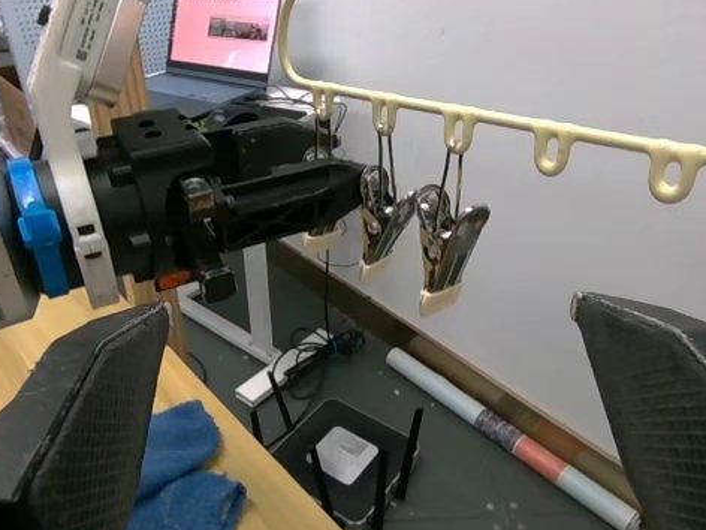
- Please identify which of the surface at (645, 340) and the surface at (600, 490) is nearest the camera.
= surface at (645, 340)
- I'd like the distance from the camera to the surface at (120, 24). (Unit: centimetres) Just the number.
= 18.0
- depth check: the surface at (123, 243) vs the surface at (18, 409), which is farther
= surface at (123, 243)
